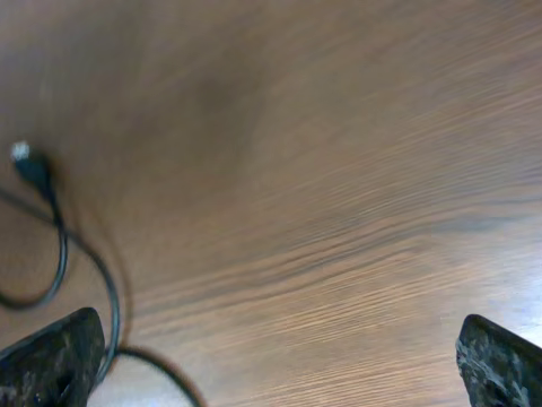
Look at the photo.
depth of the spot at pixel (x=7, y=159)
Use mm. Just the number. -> 337
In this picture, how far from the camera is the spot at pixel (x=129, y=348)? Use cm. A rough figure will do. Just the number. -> 31
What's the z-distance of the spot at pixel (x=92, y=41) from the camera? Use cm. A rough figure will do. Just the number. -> 30
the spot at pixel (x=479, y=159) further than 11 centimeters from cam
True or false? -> True
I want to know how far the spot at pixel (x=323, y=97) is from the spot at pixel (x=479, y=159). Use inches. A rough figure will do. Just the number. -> 4
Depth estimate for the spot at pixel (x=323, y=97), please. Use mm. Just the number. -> 249
